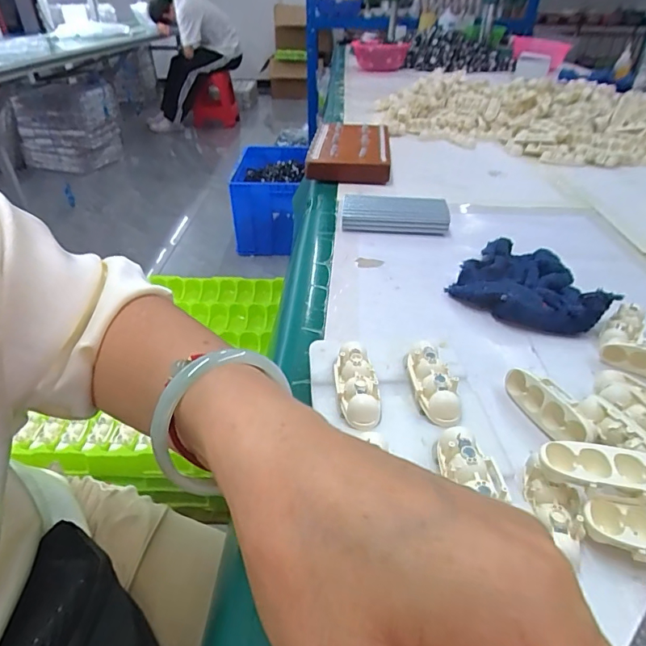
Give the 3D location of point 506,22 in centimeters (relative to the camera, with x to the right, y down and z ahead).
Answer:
(96.0, -157.1, 236.8)

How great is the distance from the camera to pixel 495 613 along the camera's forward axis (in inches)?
3.46

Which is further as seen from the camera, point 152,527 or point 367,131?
point 367,131

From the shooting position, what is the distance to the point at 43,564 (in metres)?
0.259

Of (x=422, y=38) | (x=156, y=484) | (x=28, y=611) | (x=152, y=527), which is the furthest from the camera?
(x=422, y=38)

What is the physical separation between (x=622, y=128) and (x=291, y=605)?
3.150 ft

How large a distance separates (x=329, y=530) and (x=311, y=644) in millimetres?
23

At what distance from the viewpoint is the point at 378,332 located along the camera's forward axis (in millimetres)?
382

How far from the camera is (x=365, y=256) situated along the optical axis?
457 mm

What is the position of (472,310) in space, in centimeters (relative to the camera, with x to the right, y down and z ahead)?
(12.6, -1.1, 38.1)

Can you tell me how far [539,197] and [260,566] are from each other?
617 millimetres

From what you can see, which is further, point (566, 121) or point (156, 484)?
point (566, 121)

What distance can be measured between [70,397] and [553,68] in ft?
6.249

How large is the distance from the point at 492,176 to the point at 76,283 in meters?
0.595

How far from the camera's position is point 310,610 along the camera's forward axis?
3.91 inches

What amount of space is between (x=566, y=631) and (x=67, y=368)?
237mm

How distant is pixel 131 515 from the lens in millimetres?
375

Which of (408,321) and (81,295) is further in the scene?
(408,321)

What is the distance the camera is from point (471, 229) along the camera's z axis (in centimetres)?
51.4

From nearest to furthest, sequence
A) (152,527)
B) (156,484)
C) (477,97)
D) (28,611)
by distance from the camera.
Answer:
(28,611)
(152,527)
(156,484)
(477,97)

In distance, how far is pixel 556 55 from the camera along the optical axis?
5.151ft

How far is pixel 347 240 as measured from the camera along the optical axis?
496 millimetres

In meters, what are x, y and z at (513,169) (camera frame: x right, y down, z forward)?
(0.291, -0.235, 0.694)
